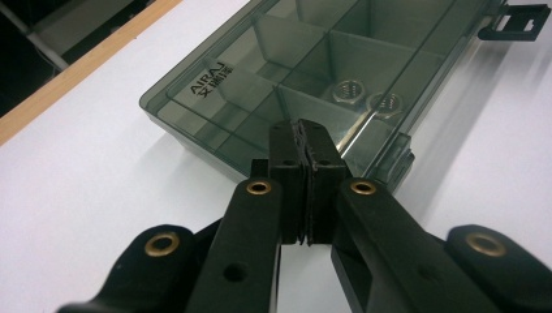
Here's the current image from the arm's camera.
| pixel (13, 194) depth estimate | 21.7 centimeters |
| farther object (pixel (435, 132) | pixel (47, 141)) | pixel (47, 141) |
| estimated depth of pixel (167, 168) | 19.3 centimeters |
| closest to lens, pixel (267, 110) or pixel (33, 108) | pixel (267, 110) |
